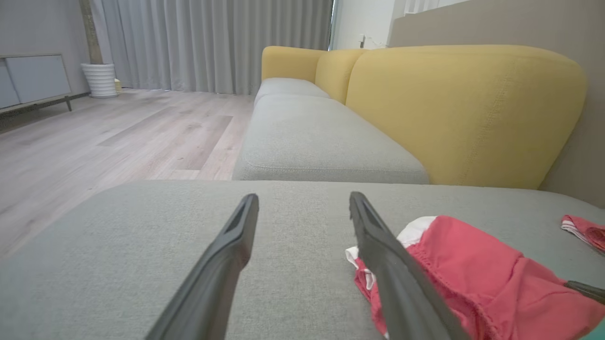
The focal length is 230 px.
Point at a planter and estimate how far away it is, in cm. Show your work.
Position in the image: (99, 73)
Edges: (87, 81), (114, 78)
Apparent size = sqrt((114 - 87)^2 + (81 - 78)^2) = 27 px
Physical size: about 28.3 cm
Distance = focal length * physical size / apparent size = 230 * 28.3 / 27 = 241.1 cm
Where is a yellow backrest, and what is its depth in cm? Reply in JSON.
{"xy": [478, 105], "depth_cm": 57.0}
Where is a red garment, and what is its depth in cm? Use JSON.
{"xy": [511, 302], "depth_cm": 18.1}
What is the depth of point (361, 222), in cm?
8.9
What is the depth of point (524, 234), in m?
0.334
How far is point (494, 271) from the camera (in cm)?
20.9
